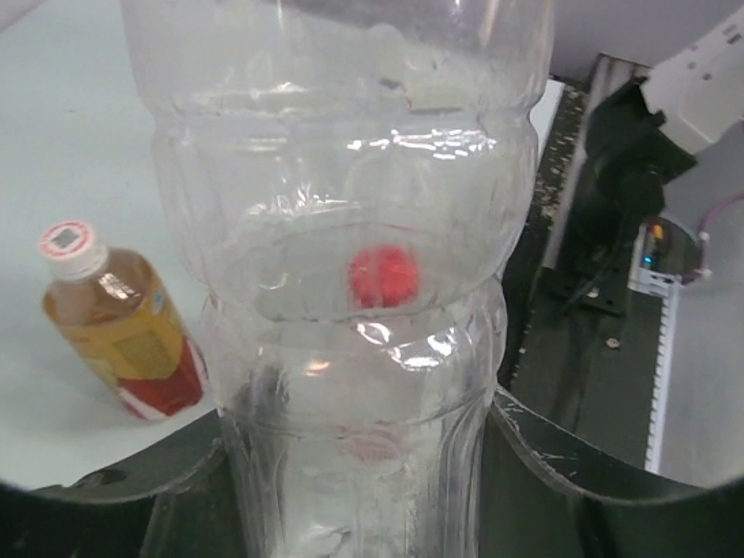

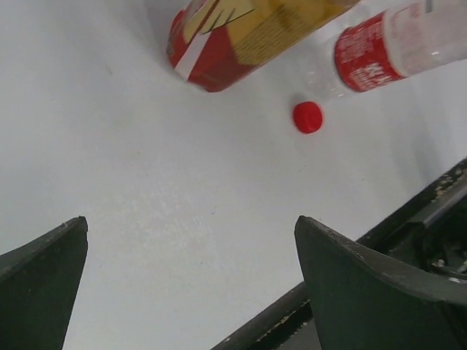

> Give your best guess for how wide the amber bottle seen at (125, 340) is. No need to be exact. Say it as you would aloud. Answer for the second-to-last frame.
seven centimetres
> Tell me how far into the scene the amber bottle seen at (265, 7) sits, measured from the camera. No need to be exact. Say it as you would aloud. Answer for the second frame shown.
twenty centimetres
